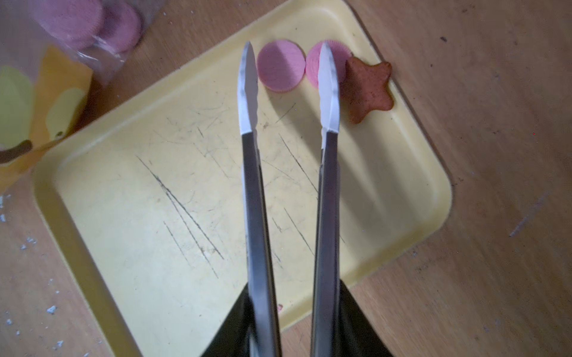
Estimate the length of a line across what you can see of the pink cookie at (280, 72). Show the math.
Physical size ≈ 4.5 cm
Opposite edges: (280, 39), (280, 92)
Size in pixels = 92 − 39 = 53 px
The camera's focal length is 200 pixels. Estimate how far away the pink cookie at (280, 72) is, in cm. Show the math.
Depth = focal length × physical size / size in pixels = 200 × 4.5 / 53 = 17.0 cm
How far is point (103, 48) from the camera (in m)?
0.18
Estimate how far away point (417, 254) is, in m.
0.18
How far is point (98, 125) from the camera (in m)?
0.17
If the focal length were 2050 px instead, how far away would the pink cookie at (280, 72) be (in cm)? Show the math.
Depth = focal length × physical size / size in pixels = 2050 × 4.5 / 53 = 174.1 cm
